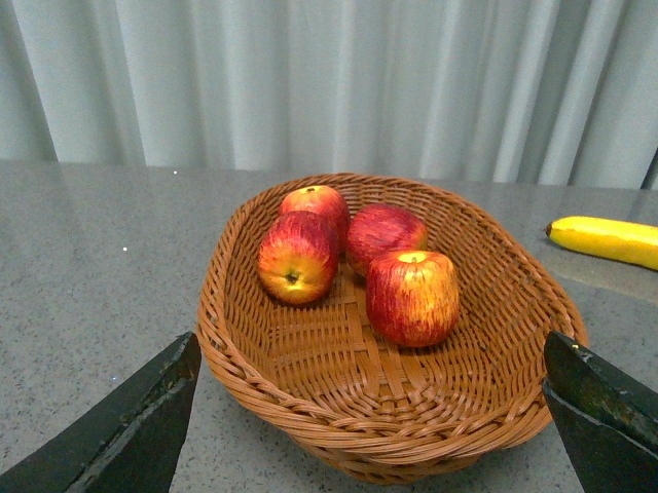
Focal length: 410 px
The side offset from the fingertips to the apple basket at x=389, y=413 works out to 1.1 inches right.
To be level with the apple basket, the gripper must still advance 3.5 inches.
Depth-wise, along the approach, the banana lies in front of the fingers by 12.0 inches.
In the gripper frame, the vertical correction needed to align with the apple basket is 5.5 inches down.
The lateral move that lines the hand up with the banana is 11.4 inches right.
